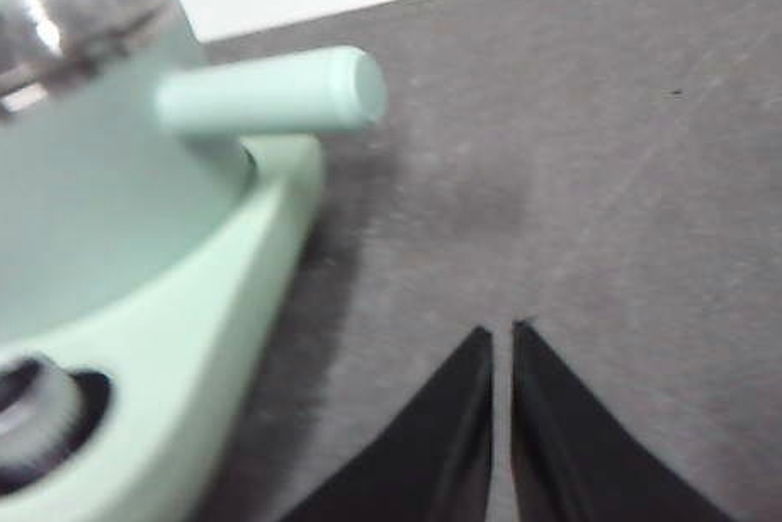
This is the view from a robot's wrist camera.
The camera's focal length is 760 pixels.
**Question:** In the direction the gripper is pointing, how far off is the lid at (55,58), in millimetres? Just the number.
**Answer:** 159

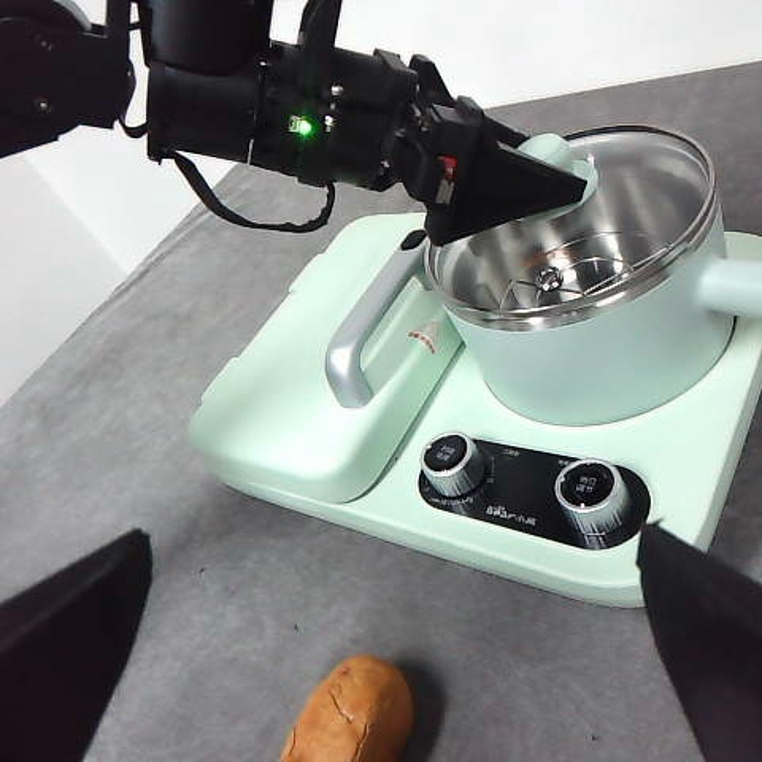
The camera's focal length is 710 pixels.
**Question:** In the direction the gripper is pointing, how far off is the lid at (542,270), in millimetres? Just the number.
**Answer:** 315

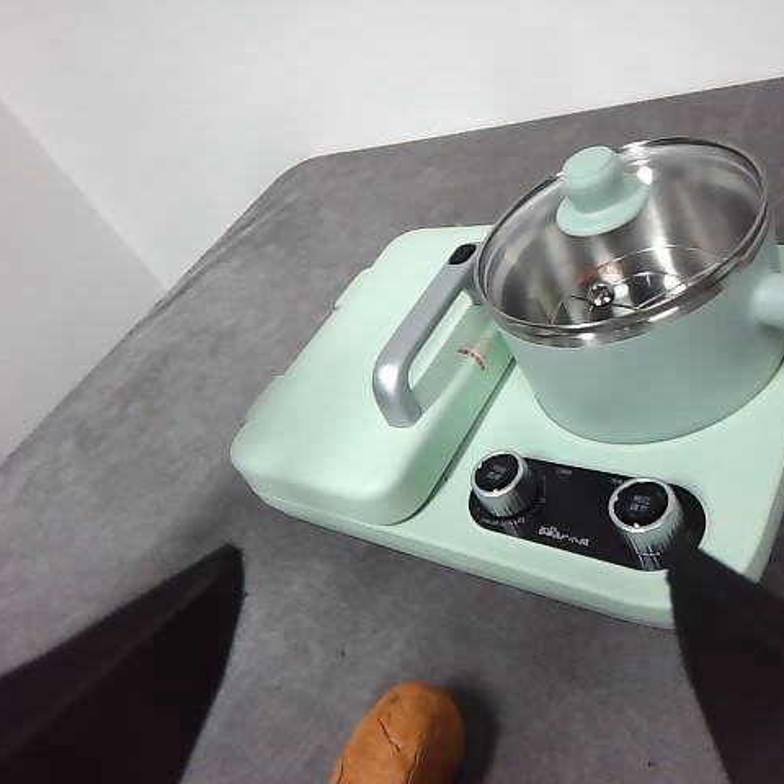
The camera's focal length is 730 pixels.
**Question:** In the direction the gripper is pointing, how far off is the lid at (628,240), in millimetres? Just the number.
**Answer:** 292

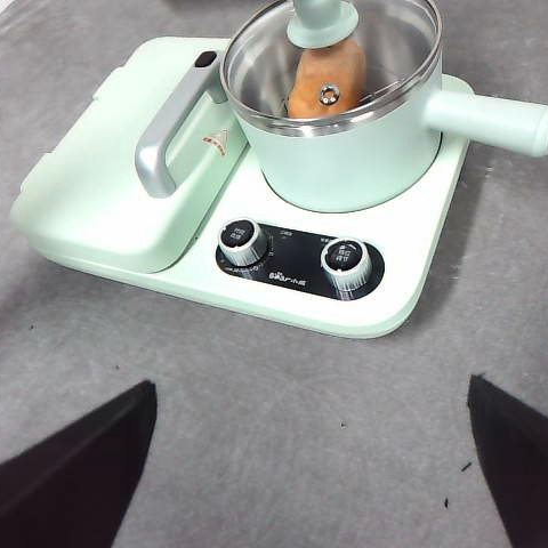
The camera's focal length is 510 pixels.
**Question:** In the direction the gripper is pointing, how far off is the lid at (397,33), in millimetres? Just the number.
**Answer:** 312

